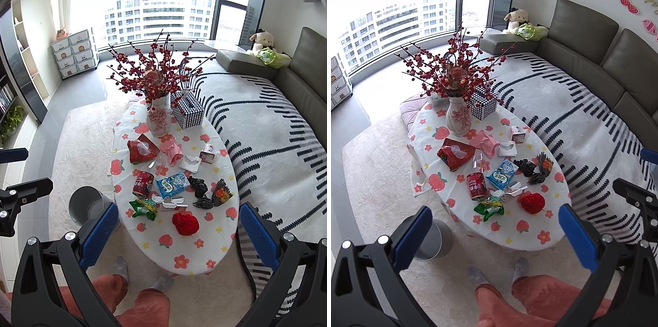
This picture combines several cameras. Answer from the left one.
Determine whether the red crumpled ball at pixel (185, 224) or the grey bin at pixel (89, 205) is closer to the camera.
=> the red crumpled ball
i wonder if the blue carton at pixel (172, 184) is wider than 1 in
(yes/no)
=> yes
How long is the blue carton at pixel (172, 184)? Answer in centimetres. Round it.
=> 11 cm
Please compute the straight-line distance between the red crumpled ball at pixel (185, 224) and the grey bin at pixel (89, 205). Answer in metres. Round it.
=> 0.73 m
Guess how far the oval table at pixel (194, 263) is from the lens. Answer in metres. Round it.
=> 0.47 m
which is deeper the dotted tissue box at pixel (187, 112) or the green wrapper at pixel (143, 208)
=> the dotted tissue box
